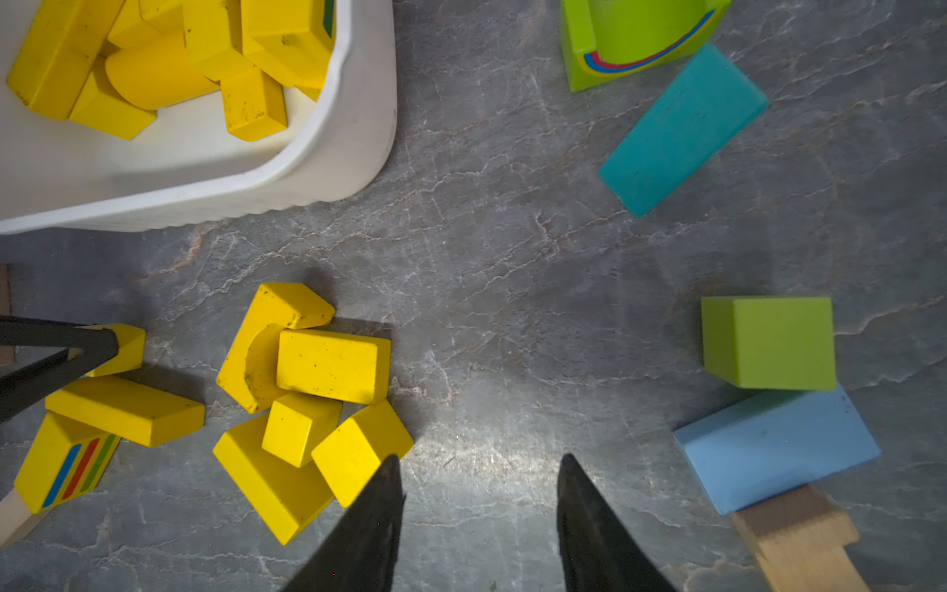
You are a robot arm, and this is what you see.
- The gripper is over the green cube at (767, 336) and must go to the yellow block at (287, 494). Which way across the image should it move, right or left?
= left
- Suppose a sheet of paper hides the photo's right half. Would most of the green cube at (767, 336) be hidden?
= yes
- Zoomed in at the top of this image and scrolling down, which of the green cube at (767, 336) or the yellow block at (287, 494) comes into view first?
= the green cube
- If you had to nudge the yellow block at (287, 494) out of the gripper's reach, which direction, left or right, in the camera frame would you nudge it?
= left
